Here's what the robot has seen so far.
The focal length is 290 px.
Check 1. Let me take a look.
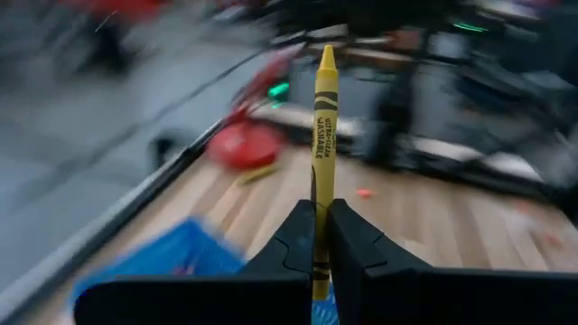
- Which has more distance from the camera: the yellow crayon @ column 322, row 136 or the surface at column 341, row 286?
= yellow crayon @ column 322, row 136
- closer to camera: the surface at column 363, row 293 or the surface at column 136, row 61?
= surface at column 363, row 293
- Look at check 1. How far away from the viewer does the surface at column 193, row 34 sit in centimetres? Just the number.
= 450.9
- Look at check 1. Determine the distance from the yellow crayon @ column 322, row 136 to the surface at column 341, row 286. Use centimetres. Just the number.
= 4.8
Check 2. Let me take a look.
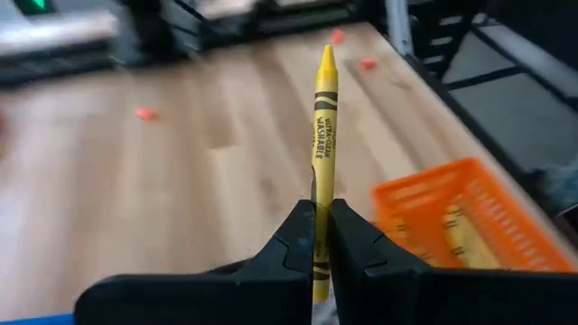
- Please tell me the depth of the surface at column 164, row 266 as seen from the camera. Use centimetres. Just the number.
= 27.5
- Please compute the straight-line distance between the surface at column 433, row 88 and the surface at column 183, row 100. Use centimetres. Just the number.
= 35.0
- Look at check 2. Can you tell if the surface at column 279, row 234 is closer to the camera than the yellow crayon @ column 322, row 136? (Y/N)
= Y
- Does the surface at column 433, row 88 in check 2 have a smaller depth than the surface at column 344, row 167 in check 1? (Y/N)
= Y
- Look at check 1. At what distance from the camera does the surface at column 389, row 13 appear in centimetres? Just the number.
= 24.2
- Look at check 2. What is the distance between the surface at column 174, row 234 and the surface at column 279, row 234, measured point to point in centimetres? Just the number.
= 25.0
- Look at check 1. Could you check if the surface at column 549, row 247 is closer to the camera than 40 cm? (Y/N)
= N
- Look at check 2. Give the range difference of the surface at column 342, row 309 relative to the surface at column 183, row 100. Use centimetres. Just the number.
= -32.8
